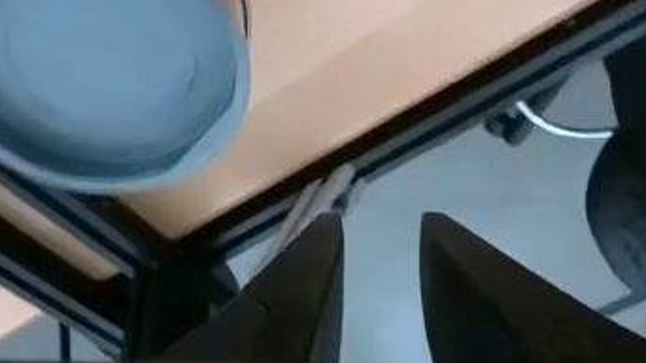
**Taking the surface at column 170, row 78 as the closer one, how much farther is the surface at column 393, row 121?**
About 18.4cm further away.

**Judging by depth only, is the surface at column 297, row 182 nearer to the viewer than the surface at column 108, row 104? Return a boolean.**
false

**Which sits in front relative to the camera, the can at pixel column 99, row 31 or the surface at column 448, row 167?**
The closer one is the can at pixel column 99, row 31.

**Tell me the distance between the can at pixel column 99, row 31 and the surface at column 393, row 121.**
Around 21.2cm.

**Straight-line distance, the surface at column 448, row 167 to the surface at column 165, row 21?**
Best guess: 27.2cm.

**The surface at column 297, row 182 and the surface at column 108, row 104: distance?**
Around 19.6cm.

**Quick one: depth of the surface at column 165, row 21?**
12.8cm.

